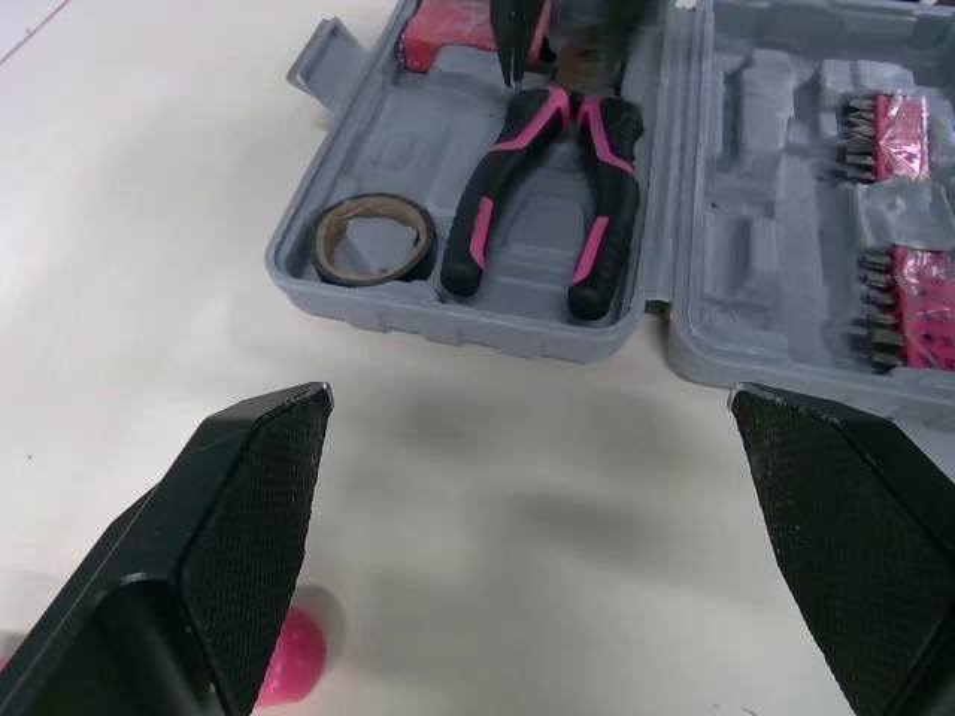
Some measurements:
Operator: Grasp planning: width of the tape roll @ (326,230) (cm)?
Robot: 4.3 cm
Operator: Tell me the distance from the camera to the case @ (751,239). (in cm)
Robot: 20.2 cm
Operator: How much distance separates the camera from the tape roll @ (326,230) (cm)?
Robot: 20.4 cm
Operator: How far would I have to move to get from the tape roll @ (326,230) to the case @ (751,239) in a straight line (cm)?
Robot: 14.7 cm
